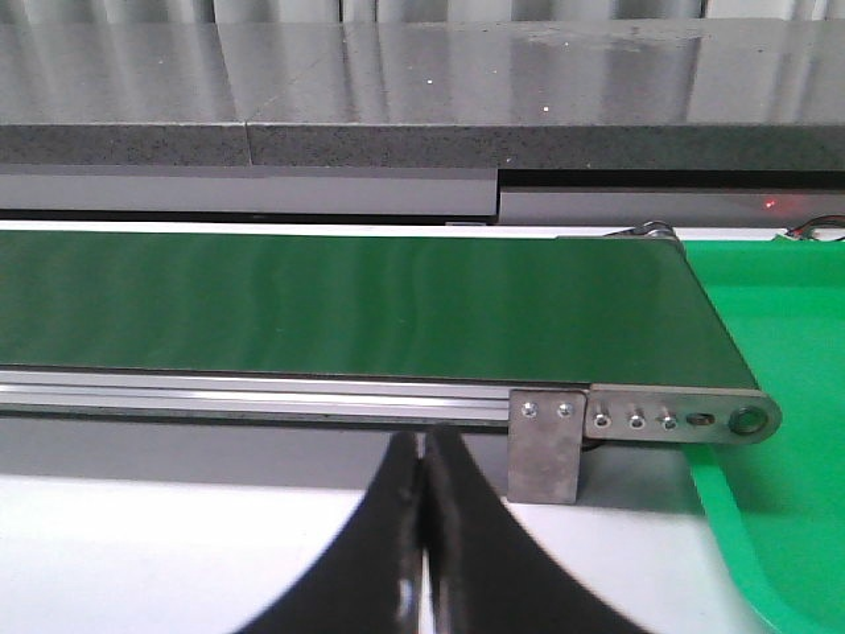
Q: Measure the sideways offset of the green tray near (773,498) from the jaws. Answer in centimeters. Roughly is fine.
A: 17 cm right
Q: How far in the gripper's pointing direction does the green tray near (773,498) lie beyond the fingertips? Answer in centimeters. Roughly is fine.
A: about 17 cm
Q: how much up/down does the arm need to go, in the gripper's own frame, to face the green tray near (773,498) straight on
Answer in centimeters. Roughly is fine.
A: 13 cm down
